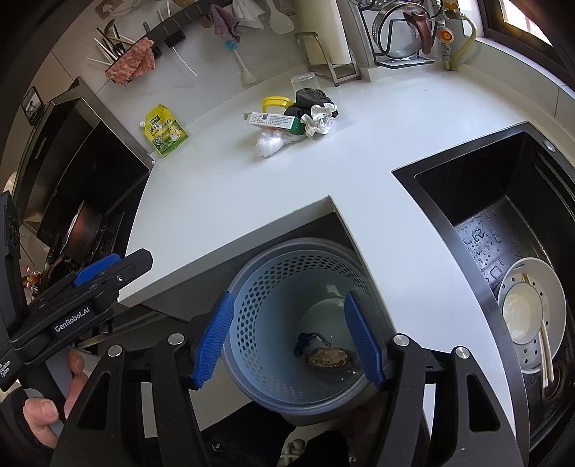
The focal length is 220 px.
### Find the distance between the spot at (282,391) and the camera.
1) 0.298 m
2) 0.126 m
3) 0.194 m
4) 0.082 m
1

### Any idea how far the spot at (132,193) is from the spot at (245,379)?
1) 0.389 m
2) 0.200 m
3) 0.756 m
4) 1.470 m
3

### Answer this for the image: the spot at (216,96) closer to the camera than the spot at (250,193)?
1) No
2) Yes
1

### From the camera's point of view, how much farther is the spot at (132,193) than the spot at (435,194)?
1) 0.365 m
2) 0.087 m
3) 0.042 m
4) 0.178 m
1

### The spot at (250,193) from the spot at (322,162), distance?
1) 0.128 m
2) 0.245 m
1

